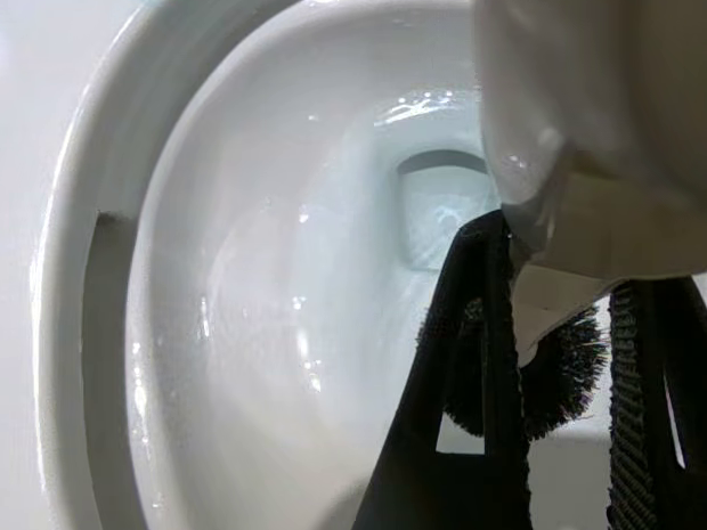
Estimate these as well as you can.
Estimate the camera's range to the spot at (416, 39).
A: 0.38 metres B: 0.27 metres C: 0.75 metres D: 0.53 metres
A
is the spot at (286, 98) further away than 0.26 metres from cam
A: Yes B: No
A
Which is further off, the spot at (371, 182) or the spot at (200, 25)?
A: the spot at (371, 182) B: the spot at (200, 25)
A
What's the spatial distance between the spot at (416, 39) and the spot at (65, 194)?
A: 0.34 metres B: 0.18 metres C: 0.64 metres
B
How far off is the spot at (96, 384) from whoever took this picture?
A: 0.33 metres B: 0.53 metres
A
